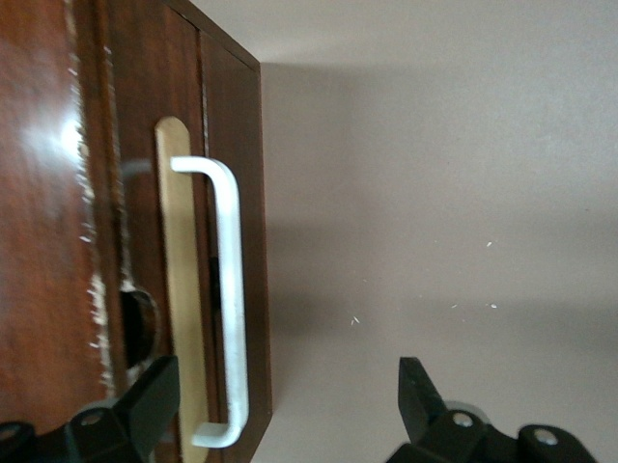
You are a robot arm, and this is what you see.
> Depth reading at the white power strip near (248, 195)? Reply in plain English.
I can't spot any white power strip.
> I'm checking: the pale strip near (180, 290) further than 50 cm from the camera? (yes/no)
No
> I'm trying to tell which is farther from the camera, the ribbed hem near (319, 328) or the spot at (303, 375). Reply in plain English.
I'd need a view that shows the ribbed hem, and this one doesn't.
